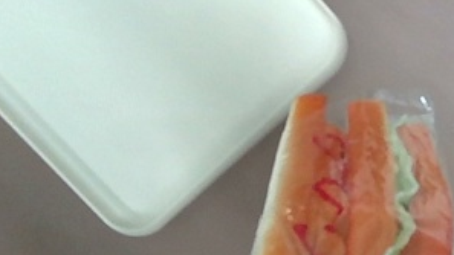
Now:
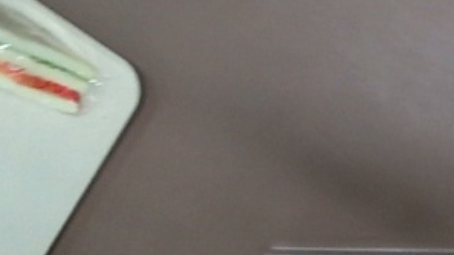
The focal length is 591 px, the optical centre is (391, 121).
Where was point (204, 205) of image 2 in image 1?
hidden
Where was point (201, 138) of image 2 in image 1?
hidden
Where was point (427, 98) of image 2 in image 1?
out of view
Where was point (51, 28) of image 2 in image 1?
out of view
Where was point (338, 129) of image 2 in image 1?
out of view
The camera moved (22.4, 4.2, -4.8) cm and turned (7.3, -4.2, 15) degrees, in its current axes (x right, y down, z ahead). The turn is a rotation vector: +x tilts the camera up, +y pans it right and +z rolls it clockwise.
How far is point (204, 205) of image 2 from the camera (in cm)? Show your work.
Same point in image 1: hidden, so can't triangulate
Estimated depth ≈ 55.0 cm
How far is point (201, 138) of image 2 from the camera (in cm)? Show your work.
Same point in image 1: hidden, so can't triangulate
Estimated depth ≈ 54.9 cm
